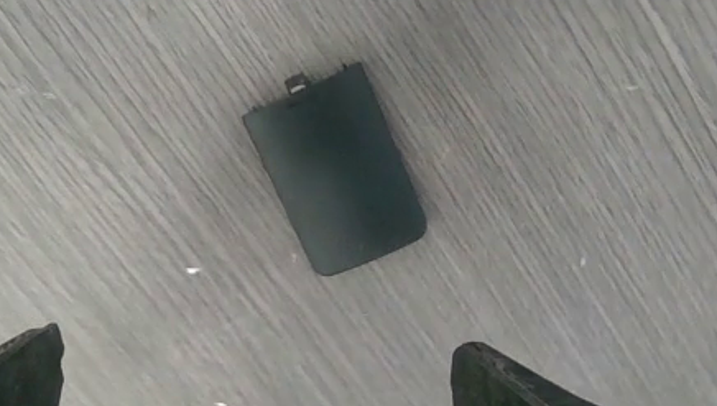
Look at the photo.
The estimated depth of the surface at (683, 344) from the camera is 9.4 inches.
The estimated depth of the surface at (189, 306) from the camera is 9.0 inches.
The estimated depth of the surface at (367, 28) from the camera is 8.3 inches.
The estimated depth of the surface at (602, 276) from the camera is 9.2 inches.
